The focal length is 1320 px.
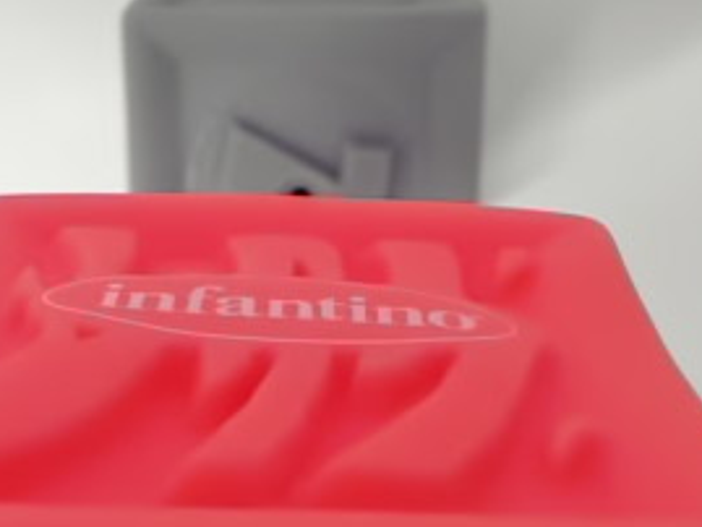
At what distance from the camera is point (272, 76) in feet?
0.651

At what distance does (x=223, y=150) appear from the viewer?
0.203m

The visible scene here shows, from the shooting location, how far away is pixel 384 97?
19.9cm

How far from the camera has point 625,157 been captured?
0.255m

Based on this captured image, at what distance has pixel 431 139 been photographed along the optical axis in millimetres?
201

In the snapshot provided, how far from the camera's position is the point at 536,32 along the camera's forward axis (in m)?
0.247

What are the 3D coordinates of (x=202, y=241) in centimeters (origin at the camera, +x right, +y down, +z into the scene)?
(-1.1, -0.2, 10.0)

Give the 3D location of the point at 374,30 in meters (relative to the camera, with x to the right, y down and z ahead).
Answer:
(0.004, -0.035, 0.196)

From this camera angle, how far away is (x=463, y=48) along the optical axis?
0.645ft

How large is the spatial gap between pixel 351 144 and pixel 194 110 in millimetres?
25

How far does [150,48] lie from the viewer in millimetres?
195

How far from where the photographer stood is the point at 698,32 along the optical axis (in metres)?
0.248

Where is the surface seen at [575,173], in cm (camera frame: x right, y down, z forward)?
(4.3, -1.7, 25.6)
